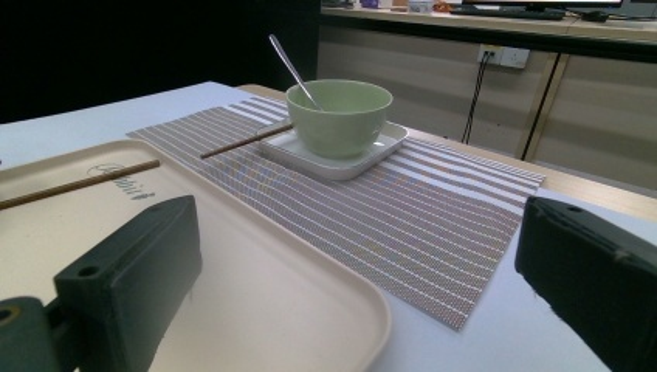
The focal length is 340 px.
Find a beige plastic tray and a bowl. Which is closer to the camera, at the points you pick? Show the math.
Beige plastic tray: pixel (284, 313), depth ≈ 20.5 cm
Bowl: pixel (338, 130), depth ≈ 34.1 cm
Compare the depths: 20.5 < 34.1
Answer: beige plastic tray
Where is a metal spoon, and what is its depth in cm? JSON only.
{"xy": [285, 61], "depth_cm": 42.4}
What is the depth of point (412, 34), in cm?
119.1
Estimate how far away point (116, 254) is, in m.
0.06
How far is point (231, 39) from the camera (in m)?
1.07
